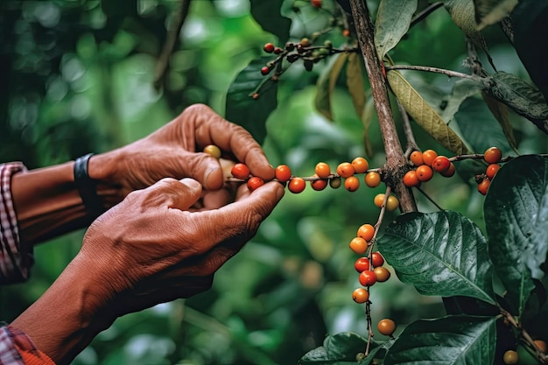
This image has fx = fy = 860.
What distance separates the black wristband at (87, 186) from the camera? The depth is 90.8 centimetres.
